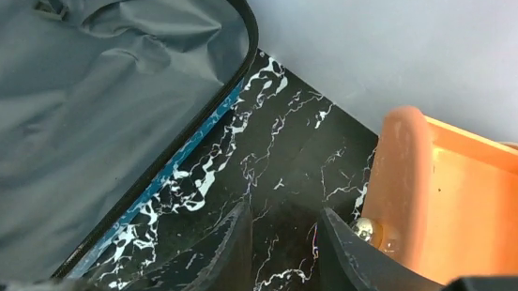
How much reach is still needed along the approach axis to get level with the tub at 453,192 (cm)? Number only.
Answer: 8
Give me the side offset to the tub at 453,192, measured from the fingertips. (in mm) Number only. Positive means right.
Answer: 123
